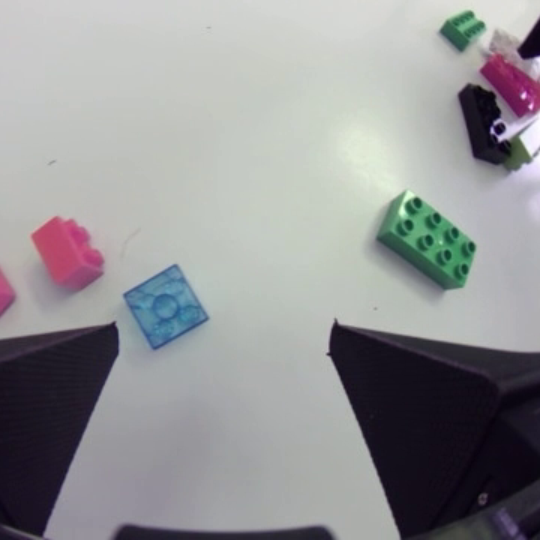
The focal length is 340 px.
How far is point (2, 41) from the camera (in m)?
0.225
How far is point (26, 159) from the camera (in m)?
0.199
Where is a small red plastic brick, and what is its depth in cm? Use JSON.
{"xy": [62, 239], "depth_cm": 15.7}
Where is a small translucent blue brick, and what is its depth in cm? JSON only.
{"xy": [162, 299], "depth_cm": 16.2}
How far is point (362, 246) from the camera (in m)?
0.190
